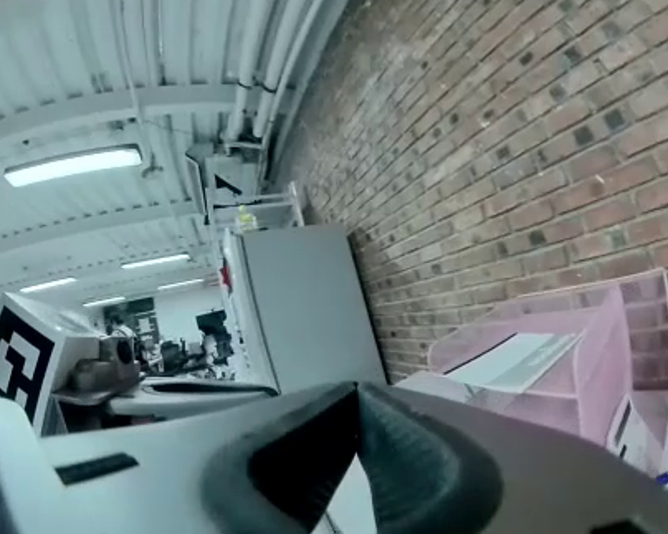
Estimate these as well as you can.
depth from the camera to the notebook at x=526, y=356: 0.28m
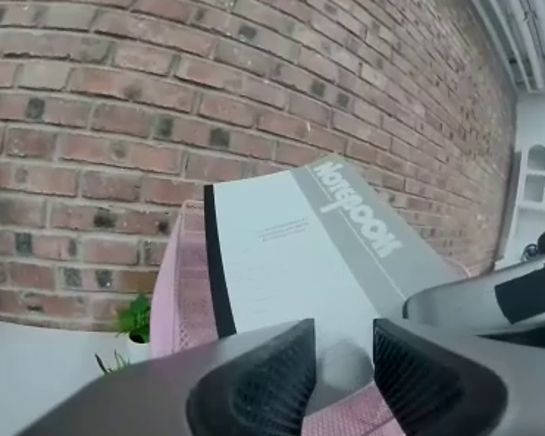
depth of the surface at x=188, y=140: 0.41m
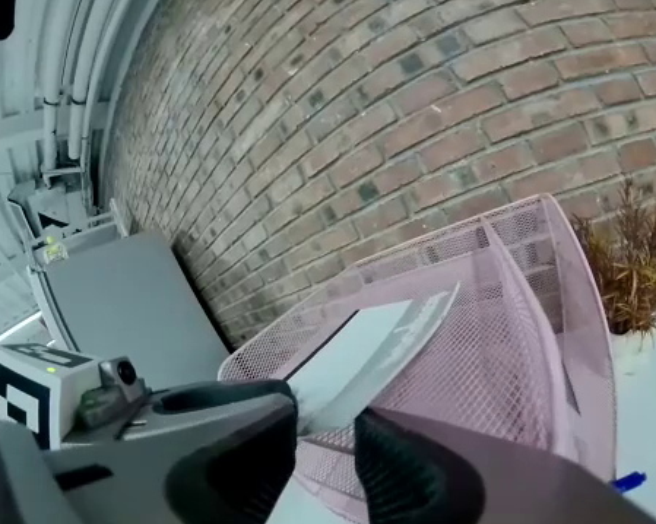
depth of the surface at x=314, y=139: 0.46m
